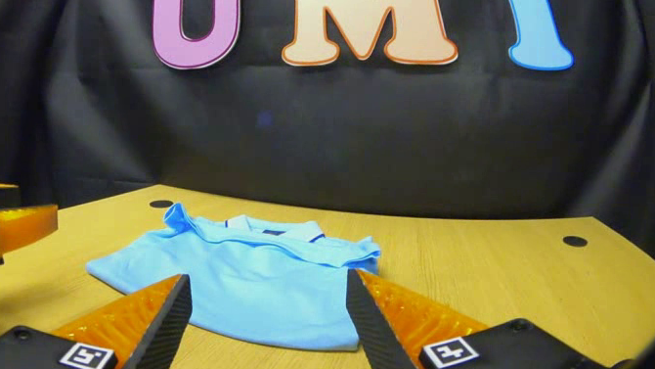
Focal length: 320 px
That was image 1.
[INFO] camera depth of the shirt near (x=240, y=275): 39.4 centimeters.
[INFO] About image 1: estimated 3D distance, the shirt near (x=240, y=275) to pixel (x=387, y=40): 55.0 centimeters.
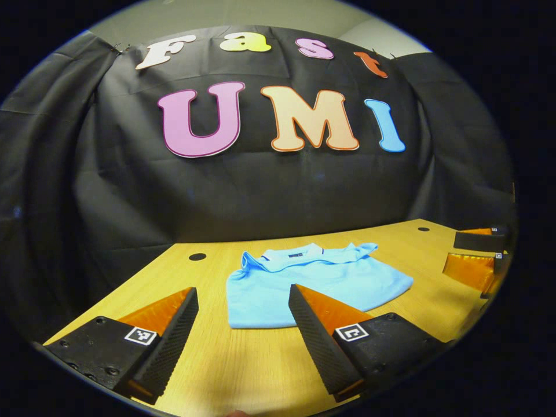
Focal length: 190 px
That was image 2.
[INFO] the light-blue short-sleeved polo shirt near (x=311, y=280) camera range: 34.8 centimeters.
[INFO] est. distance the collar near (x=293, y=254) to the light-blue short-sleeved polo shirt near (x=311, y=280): 15.3 centimeters.
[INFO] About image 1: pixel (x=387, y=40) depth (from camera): 56.5 centimeters.
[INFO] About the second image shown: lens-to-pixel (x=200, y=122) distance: 52.3 centimeters.
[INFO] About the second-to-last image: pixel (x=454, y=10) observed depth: 52.2 centimeters.
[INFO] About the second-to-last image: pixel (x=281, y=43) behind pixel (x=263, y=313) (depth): 27.1 centimeters.
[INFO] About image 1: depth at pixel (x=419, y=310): 11.4 centimeters.
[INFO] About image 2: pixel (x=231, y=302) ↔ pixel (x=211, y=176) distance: 44.0 centimeters.
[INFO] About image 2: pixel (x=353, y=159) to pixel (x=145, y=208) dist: 77.5 centimeters.
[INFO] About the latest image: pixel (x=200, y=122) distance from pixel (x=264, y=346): 68.1 centimeters.
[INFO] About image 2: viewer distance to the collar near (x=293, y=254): 49.7 centimeters.
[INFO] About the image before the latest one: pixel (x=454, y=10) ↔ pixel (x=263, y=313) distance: 69.0 centimeters.
